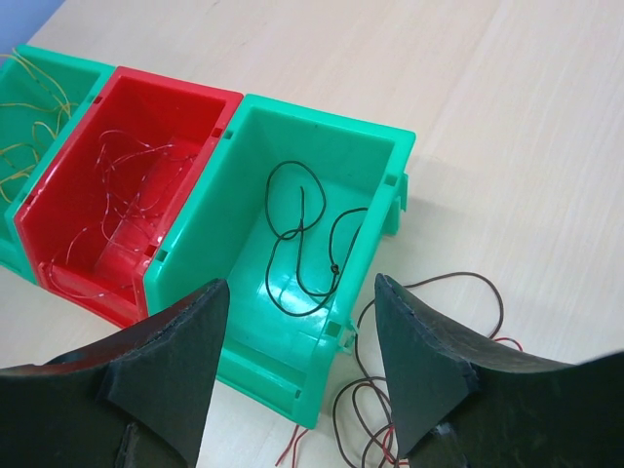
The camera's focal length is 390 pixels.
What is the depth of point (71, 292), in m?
0.28
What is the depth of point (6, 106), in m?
0.34
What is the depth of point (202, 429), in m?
0.11
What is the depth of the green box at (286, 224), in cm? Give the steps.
True size ≈ 17.9 cm
Edge pixels: (217, 378), (336, 116)
Size in the image = sqrt((336 - 217)^2 + (378 - 116)^2) = 288 px
Depth = focal length * true size / size in the image = 390 * 17.9 / 288 = 24.2 cm
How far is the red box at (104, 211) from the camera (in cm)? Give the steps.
True size ≈ 18.0 cm
Edge pixels: (67, 298), (164, 77)
Size in the image = sqrt((164 - 67)^2 + (298 - 77)^2) = 241 px
Depth = focal length * true size / size in the image = 390 * 18.0 / 241 = 29.1 cm
